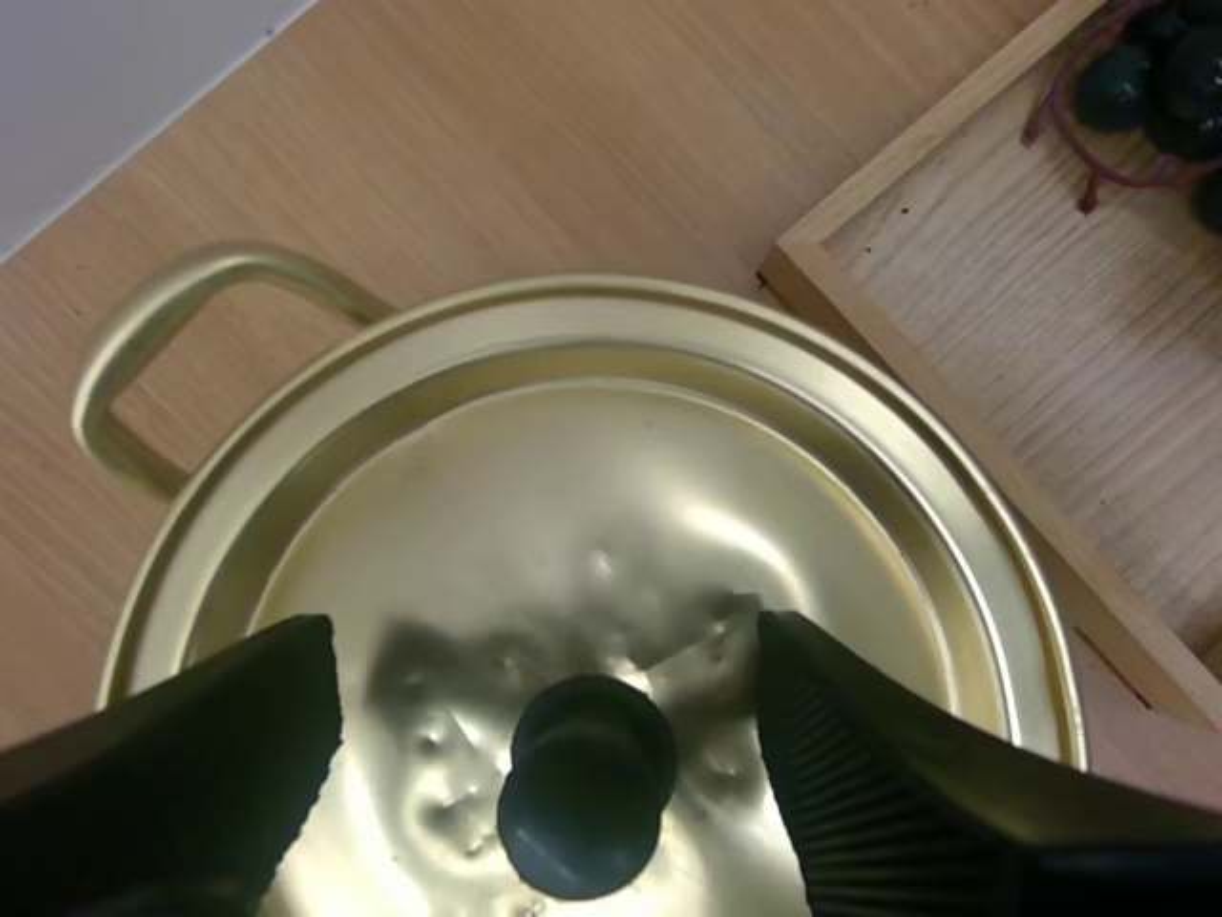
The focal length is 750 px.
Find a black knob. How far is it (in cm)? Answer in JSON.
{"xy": [585, 759], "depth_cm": 10.3}
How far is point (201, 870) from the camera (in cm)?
8.0
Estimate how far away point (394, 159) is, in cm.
21.4
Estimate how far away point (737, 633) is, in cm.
13.0
